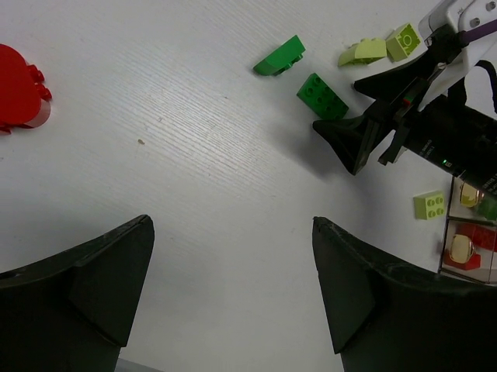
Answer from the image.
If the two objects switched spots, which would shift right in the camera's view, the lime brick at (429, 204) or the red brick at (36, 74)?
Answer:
the red brick
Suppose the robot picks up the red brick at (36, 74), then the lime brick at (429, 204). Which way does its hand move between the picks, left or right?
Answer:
right
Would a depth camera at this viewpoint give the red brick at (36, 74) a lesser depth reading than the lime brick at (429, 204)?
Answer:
yes
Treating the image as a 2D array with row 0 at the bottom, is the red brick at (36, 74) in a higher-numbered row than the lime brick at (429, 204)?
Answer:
yes
